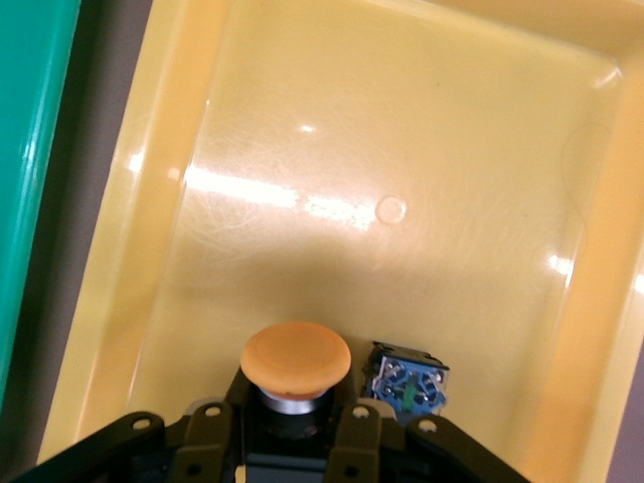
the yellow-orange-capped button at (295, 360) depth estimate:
12.9 cm
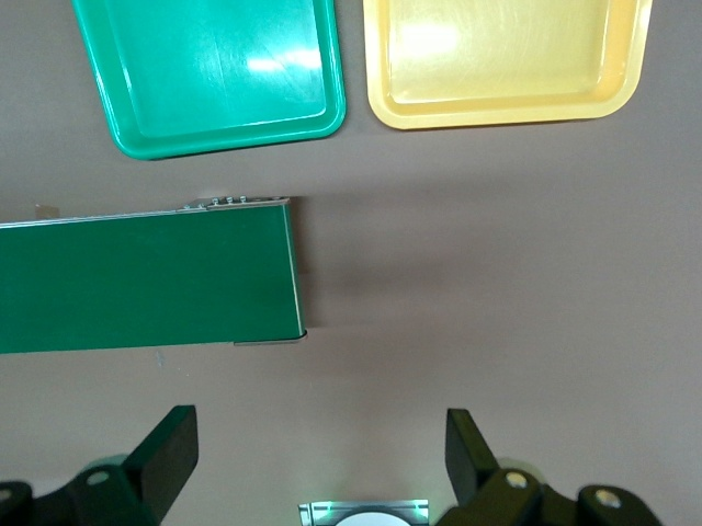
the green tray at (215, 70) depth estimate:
44.6 cm
